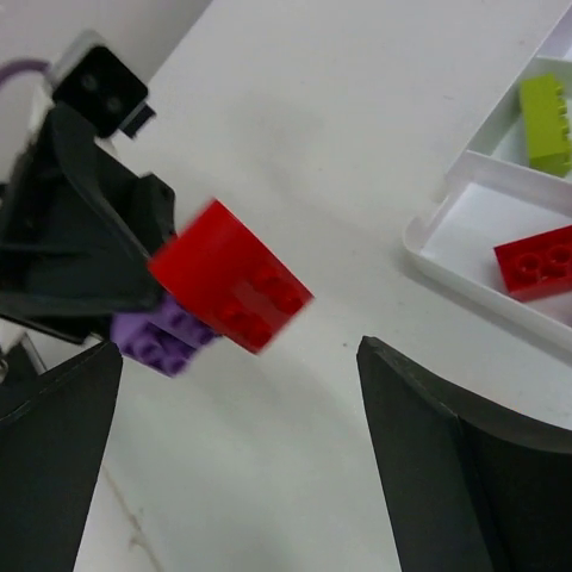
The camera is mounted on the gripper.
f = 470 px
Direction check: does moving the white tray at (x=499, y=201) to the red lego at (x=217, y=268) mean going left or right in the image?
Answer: left
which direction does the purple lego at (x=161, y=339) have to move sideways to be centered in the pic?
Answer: right
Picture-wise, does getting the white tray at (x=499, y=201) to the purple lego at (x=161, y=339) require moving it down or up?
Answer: down
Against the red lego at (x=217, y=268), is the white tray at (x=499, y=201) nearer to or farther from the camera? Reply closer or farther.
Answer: farther
